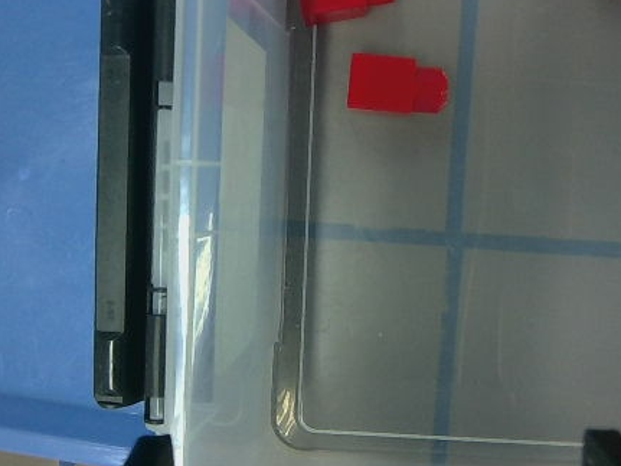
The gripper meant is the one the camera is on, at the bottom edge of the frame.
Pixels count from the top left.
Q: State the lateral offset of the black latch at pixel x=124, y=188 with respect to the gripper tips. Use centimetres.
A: Left 9.2cm.
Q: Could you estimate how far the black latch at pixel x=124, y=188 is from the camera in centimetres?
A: 26.6cm.
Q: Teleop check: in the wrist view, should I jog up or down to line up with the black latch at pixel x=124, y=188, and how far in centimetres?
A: Up 5.2cm.
